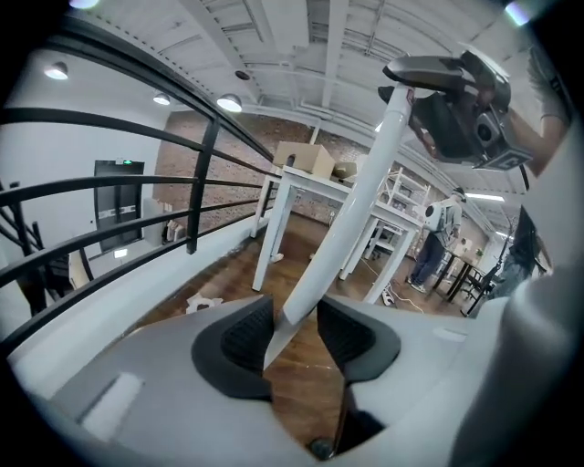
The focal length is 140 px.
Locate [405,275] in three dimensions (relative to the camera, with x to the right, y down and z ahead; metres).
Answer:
(2.047, 0.814, 2.011)

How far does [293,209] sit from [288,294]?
2972 millimetres

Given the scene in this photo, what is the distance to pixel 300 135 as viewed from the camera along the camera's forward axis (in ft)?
10.567

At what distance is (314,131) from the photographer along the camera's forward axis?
3059 mm

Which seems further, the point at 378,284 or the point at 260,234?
the point at 260,234

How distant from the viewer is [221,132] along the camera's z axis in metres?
3.399

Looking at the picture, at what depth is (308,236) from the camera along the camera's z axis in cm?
234.3

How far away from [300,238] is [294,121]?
126.13 inches

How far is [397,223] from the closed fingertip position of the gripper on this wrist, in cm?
79.2

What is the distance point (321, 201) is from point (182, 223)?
5.212 m

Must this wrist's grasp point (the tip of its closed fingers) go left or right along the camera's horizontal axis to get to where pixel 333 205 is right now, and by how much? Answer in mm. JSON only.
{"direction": "right", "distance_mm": 308}

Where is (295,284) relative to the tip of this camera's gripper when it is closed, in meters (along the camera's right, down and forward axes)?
(0.017, 0.381, 0.952)

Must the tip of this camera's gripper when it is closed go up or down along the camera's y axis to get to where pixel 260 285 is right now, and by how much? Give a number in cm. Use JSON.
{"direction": "down", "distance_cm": 30.7}

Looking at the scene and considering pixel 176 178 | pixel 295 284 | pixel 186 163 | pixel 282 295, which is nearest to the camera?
pixel 176 178

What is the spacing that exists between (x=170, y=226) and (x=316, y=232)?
4974 mm

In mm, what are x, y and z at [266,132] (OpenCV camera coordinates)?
(-689, -2675, 3293)

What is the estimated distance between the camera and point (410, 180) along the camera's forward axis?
2549mm

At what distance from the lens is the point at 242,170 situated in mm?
3632

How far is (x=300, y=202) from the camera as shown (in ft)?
11.983

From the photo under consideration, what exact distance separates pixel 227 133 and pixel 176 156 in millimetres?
2246

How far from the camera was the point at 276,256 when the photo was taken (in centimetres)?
127.4

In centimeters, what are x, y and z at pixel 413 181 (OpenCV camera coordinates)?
(288.2, -114.2, 254.2)

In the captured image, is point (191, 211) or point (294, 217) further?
point (294, 217)

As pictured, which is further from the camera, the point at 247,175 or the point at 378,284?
the point at 247,175

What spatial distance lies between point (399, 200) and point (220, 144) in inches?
210.60

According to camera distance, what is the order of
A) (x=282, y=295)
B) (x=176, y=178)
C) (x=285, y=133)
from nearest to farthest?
(x=176, y=178) < (x=282, y=295) < (x=285, y=133)

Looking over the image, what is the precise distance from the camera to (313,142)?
3131 millimetres
